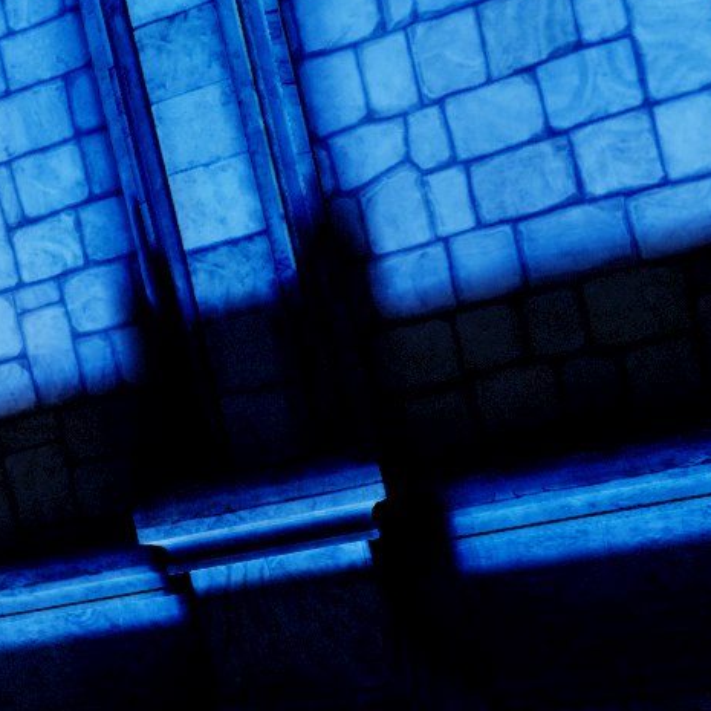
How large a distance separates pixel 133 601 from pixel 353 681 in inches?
45.3

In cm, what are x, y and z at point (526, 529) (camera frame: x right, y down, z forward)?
(73, 75, 207)

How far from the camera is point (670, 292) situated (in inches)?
91.1

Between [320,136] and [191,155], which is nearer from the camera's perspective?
[191,155]

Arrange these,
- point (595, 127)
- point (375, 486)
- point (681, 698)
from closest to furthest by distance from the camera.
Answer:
point (375, 486) < point (681, 698) < point (595, 127)

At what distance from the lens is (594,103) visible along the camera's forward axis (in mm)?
2382

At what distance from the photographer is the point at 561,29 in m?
2.41

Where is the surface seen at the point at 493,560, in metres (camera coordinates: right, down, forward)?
(0.62, 0.93, 2.17)

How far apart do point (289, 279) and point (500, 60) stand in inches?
56.9

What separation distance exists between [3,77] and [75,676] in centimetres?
321

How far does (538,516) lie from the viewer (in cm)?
208

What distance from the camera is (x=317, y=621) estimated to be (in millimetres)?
1842

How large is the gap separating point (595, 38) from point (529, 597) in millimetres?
2539

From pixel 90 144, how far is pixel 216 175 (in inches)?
38.4

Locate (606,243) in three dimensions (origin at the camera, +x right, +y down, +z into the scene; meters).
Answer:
(1.14, -0.50, 2.35)

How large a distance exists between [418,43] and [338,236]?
963 mm

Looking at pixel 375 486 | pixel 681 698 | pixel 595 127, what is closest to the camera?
pixel 375 486

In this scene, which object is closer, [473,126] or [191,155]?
[191,155]

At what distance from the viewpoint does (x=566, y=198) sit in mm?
2371

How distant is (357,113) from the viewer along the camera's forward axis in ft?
8.16

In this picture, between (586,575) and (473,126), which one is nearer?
(586,575)

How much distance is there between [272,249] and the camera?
2.10 meters

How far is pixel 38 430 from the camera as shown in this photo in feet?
8.56
